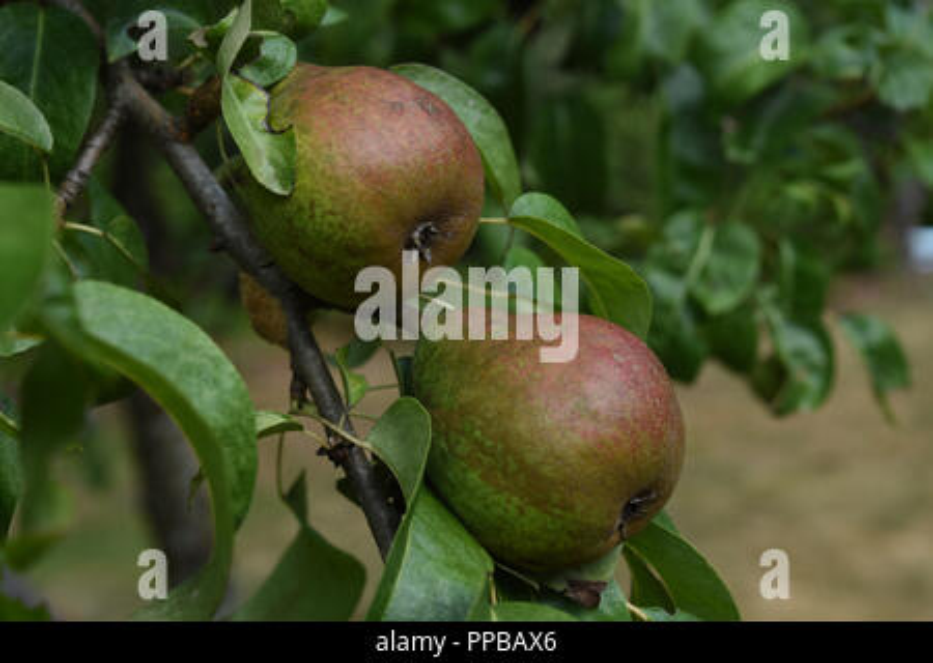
If you stretched a string from the thin twig at [92, 156] straight to the partially hidden pear at [365, 179], how long would it be? A rough figure will do. 9 centimeters
How wide is the pear at [550, 442] from the gripper's point of view? A rough figure will do. 7 centimeters
Range to the thin twig at [92, 156]? A rough figure will do. 50 centimeters
Tell me how wide the partially hidden pear at [365, 179] is. A rough figure will do. 7 centimeters
